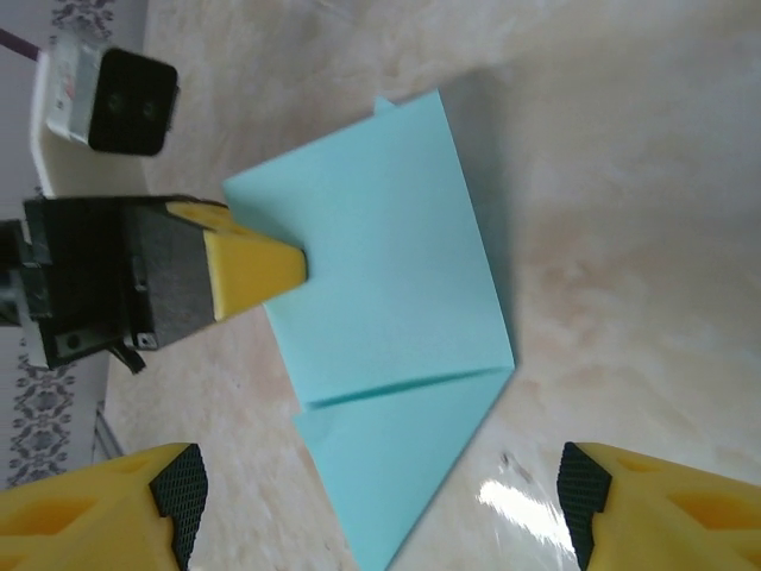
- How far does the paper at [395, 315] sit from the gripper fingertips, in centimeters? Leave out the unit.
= 9.2
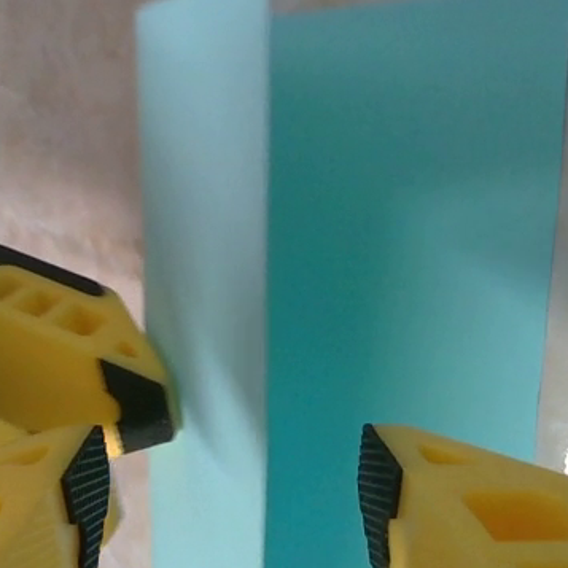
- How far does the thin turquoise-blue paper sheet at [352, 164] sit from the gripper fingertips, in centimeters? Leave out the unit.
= 7.4
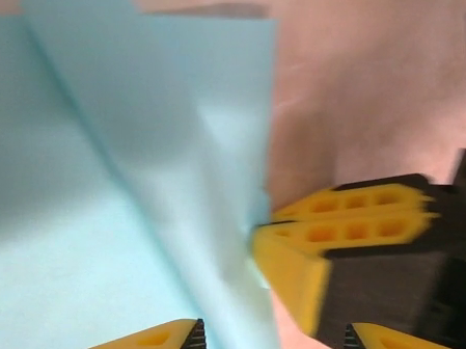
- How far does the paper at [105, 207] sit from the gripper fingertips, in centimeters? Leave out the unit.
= 6.2
